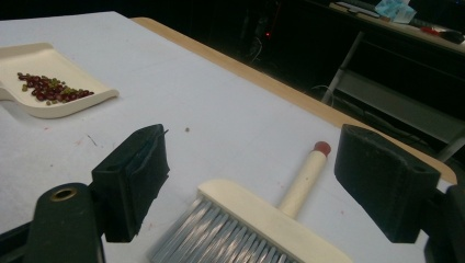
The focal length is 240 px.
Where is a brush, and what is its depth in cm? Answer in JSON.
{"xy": [231, 229], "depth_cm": 20.4}
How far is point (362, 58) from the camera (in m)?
1.45
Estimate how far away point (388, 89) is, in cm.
144.8
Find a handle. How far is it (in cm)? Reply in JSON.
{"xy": [294, 198], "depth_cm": 23.6}
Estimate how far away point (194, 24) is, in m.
1.49
